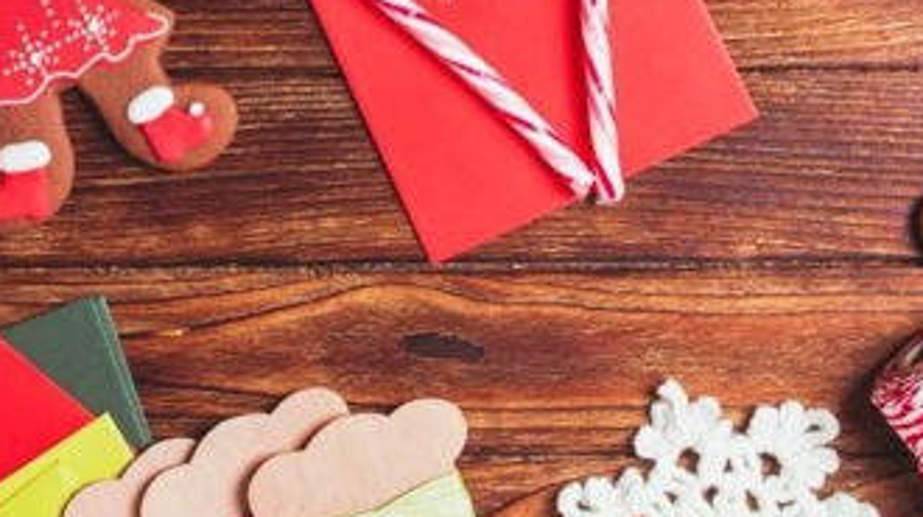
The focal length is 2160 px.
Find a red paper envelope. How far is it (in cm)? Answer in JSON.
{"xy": [524, 43], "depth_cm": 71.1}
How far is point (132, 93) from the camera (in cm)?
70.4
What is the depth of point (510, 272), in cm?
70.6
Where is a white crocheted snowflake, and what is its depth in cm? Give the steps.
Position in the image: (723, 484)
Edges: (563, 487), (868, 504)
Size in pixels = sqrt((868 - 563)**2 + (504 - 487)**2) = 305 px
True size ~ 9.9 cm
Distance from the camera = focal length * true size / size in pixels = 2160 * 9.9 / 305 = 70.1 cm
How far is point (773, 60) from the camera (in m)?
0.71
